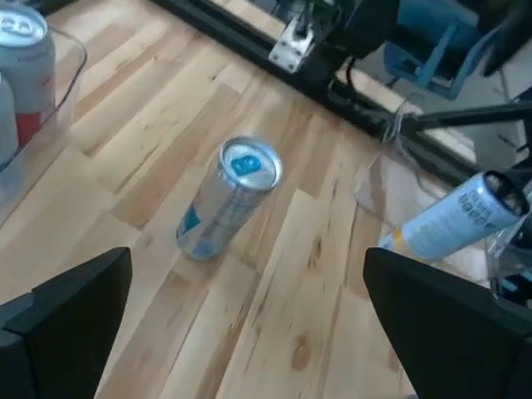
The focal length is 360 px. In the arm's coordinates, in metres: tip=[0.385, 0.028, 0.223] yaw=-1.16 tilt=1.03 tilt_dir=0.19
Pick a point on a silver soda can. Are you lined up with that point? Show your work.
Silver soda can: pixel (482, 206)
Where the gripper would land if lowered straight down: (137, 390)
Gap right in the picture ≈ 0.289 m
Gap up in the picture ≈ 0.153 m
Picture right, in the arm's axes = (cos(yaw), sin(yaw)) = (cos(-1.16), sin(-1.16)) = (0.399, -0.917)
Picture up, in the arm's axes = (-sin(yaw), cos(yaw)) = (0.917, 0.399)
Move = gap right × picture right + gap up × picture up = 0.289 × (0.399, -0.917) + 0.153 × (0.917, 0.399) = (0.256, -0.204) m
Target = tip + move = (0.385, 0.028) + (0.256, -0.204) = (0.641, -0.176) m
Distance to move = √(0.256² + (-0.204)²) = 0.327 m
Lined up (within 0.02 m)? 0.327 ≥ 0.02, so no
